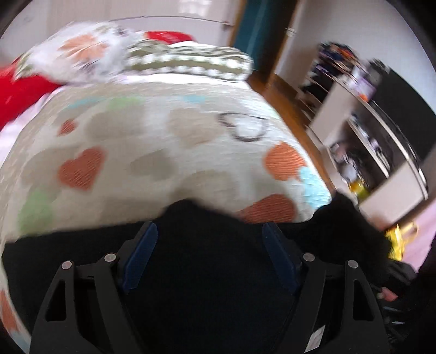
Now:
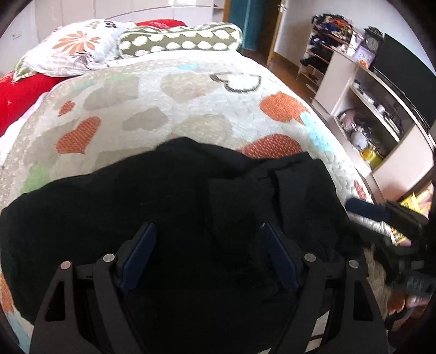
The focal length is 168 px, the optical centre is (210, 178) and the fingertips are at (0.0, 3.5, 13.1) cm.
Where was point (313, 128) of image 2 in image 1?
[309, 184]
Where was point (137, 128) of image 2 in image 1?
[143, 173]
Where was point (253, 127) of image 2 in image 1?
[254, 186]
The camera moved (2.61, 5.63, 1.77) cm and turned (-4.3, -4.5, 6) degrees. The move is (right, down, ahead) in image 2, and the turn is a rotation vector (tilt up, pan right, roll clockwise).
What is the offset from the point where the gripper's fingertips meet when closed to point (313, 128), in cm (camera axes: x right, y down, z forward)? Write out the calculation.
In image 1: (309, 184)
Lens distortion: too large to triangulate
Depth by eye ≈ 23.9 cm
Right of the camera ≈ 17.6 cm
Down from the camera ≈ -8.6 cm
From the fingertips = (right, down, depth) - fingertips = (17.6, -8.6, 23.9) - (0.0, 3.5, 13.1) = (17.6, -12.1, 10.8) cm
If I closed now, would that point be between the fingertips? no
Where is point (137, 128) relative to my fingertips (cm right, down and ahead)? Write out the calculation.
In image 1: (143, 173)
Lens distortion: too large to triangulate
Depth by eye ≈ 21.4 cm
Right of the camera ≈ -10.3 cm
Down from the camera ≈ -7.1 cm
From the fingertips = (right, down, depth) - fingertips = (-10.3, -7.1, 21.4) - (0.0, 3.5, 13.1) = (-10.3, -10.6, 8.3) cm
If I closed now, would that point be between the fingertips? no
